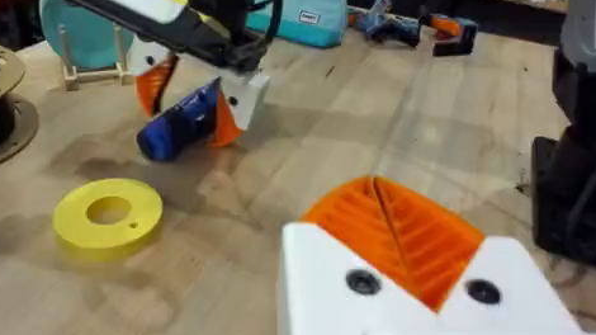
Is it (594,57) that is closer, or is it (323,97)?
(594,57)

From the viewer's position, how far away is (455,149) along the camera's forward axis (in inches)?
21.82

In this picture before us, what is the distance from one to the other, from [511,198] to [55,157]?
0.468 meters

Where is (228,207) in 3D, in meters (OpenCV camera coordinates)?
(-0.065, 0.037, 0.426)

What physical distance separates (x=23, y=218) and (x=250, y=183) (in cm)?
20.7

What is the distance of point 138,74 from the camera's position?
481 mm

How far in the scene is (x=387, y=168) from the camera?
507 millimetres

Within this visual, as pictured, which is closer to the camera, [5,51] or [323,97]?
[5,51]

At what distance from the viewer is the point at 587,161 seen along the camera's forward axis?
436 millimetres

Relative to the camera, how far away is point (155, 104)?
502 mm

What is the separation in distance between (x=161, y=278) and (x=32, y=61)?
1.500 feet

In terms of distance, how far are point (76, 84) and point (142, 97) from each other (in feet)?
0.492

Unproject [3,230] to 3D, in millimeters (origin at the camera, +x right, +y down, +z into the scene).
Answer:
(-248, 53, 370)

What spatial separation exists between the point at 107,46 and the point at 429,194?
459 millimetres

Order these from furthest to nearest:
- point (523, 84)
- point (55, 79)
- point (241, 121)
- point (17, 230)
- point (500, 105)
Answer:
point (523, 84) > point (500, 105) > point (55, 79) > point (241, 121) > point (17, 230)

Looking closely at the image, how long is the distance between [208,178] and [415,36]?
50.8cm

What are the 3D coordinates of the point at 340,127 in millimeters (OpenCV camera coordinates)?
(51, -49, 569)

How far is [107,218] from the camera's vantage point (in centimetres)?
39.3

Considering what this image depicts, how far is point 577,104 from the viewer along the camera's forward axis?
0.409 metres

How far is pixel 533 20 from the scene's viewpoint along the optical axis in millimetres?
1713

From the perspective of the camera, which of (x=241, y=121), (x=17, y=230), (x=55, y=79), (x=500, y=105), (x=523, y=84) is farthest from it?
(x=523, y=84)

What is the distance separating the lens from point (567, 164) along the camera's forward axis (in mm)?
454

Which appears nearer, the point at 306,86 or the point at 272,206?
the point at 272,206
